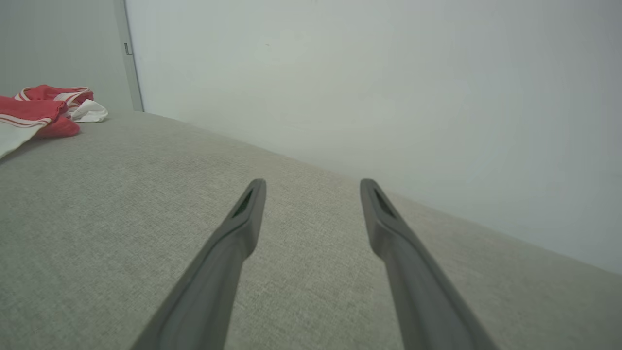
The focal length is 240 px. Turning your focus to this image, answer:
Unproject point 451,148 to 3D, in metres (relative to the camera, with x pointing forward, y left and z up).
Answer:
(0.419, -0.255, 0.042)

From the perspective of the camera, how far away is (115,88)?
743 millimetres

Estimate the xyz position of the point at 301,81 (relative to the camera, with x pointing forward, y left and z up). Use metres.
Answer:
(0.518, 0.018, 0.199)

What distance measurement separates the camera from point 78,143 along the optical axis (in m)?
0.321

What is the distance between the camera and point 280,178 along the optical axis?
30.3cm

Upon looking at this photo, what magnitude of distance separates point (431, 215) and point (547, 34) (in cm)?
31.6

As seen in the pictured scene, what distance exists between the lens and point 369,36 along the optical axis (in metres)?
0.425

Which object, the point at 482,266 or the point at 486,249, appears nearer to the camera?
the point at 482,266

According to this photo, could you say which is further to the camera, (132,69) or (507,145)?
(132,69)

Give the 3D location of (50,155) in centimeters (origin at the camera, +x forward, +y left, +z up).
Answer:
(27.9, 32.3, 2.1)

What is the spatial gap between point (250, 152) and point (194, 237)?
8.20 inches

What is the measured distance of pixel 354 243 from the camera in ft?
0.680

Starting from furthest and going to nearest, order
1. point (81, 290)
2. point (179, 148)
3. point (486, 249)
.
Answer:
1. point (179, 148)
2. point (486, 249)
3. point (81, 290)

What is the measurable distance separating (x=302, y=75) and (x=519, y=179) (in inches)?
17.63

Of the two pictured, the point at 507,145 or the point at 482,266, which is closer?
the point at 482,266

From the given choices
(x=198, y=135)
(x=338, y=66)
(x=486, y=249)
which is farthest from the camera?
(x=338, y=66)

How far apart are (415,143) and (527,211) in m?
0.220

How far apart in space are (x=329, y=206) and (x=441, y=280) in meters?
0.196

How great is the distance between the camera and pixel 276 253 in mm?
186

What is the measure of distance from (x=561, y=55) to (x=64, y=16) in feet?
3.515

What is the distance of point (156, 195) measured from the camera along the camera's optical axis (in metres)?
0.234

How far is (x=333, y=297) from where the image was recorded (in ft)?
0.516

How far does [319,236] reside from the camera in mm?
210
